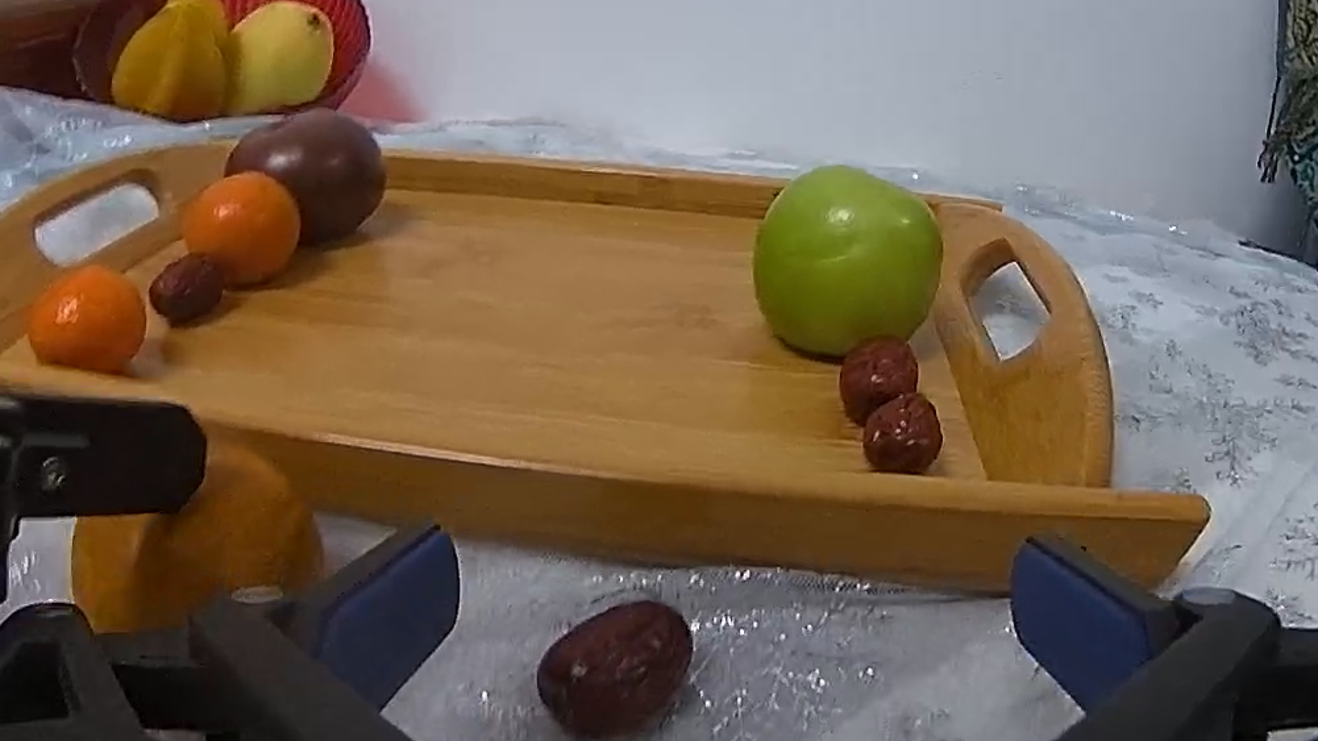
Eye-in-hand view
> If the wrist camera were aimed at the wrinkled date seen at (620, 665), which way should it pan to aim at the green apple, left or right?
Options: right | left
right
> If the green apple were shoved sideways into the wrinkled date, which side of the green apple would take the hit, right or left, as the camera sees it?
Options: left | right
left
> If the photo is rotated 90 degrees clockwise, which ends up farther right: the green apple or the wrinkled date?
Options: the wrinkled date | the green apple
the green apple
> Suppose the right arm holds the wrinkled date and the left arm holds the green apple, each across its width. Which arm has its fingers closer together, left arm or right arm?
Options: right arm | left arm
right arm
> If a flash went off at the camera, which object would its light reach first, the green apple or the wrinkled date?
Options: the green apple | the wrinkled date
the wrinkled date
> Scanned at equal distance, which of the wrinkled date or the green apple would fill more pixels of a time-of-flight sensor's image?
Options: the green apple | the wrinkled date
the green apple
